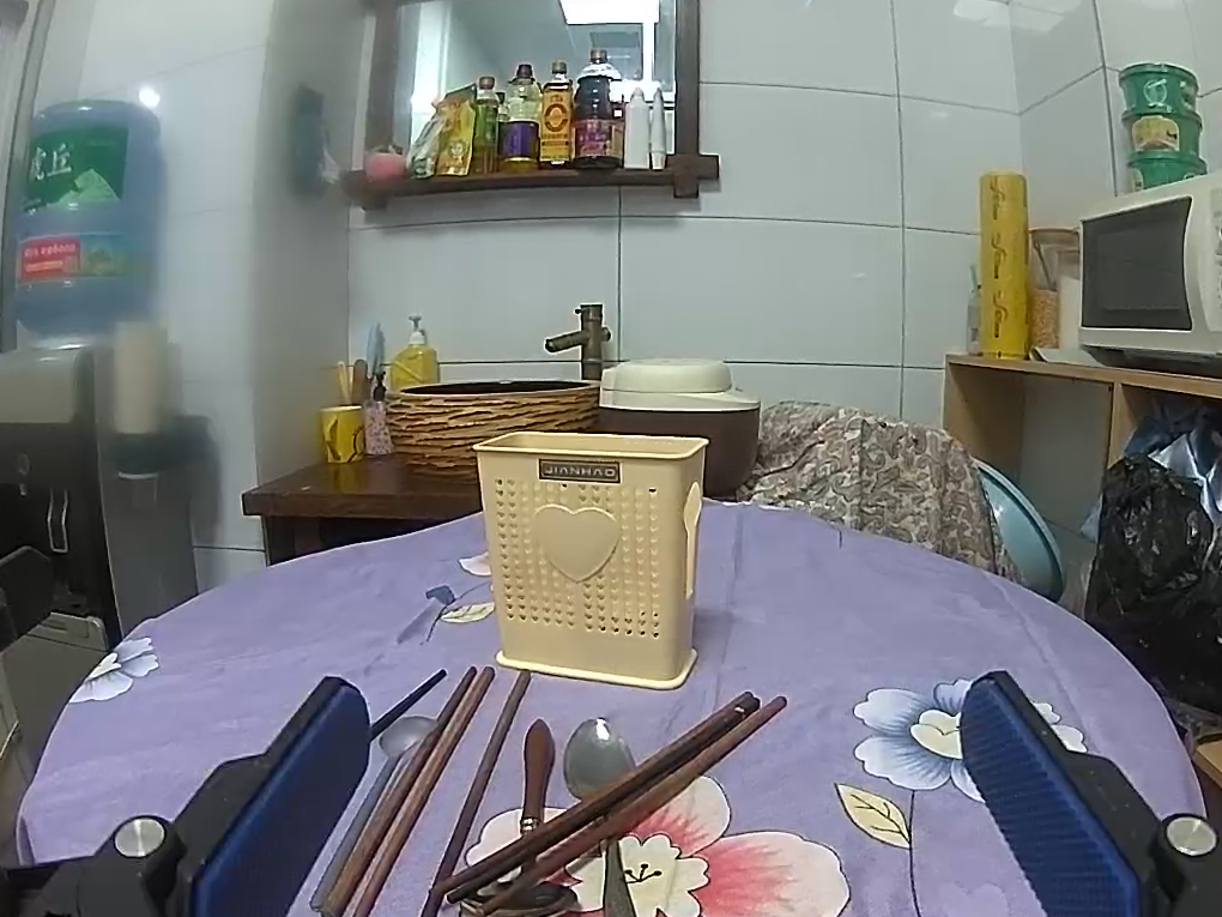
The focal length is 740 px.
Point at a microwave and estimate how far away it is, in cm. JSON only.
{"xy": [1166, 255], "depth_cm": 82.6}
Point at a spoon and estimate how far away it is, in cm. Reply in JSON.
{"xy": [600, 758], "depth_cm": 36.2}
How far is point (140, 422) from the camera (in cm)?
89.3
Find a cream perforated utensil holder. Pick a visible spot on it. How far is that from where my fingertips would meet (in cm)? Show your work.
Where the fingertips would meet: pixel (670, 673), depth: about 12.9 cm
Cream perforated utensil holder: pixel (587, 520), depth: about 45.2 cm
Ahead = object depth - fingertip depth = 45.2 - 12.9 = 32.3 cm
Right of the fingertips: about -4.8 cm
Down from the fingertips: about -0.6 cm
Straight-line distance = sqrt(ahead^2 + right^2 + down^2) = sqrt(32.3^2 + (-4.8)^2 + (-0.6)^2) = 32.7 cm
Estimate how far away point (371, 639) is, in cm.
51.6
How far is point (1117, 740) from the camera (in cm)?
35.6
